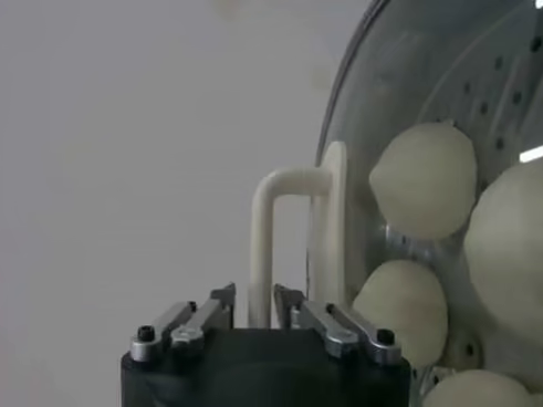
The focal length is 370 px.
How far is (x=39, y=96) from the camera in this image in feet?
1.866

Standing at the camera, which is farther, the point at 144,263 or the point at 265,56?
the point at 265,56

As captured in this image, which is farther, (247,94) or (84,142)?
(247,94)

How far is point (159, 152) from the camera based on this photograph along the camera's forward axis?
0.566 m

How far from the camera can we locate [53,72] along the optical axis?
1.913ft

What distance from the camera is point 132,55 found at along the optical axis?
1.998ft

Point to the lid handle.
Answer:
[265, 222]

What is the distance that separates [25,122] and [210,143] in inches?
11.88

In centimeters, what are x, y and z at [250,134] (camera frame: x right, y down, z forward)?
(-3.5, -11.2, 59.6)

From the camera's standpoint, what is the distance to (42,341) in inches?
18.55

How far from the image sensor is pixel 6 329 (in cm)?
46.9

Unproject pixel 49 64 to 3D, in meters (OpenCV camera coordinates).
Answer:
(-0.375, -0.235, 0.585)

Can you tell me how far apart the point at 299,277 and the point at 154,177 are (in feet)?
0.884

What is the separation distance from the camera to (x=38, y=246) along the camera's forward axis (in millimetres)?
504

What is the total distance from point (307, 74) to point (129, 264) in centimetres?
43.1

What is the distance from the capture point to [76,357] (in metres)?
0.471

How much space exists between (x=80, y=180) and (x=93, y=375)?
0.282m

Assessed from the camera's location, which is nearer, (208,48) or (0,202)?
(0,202)
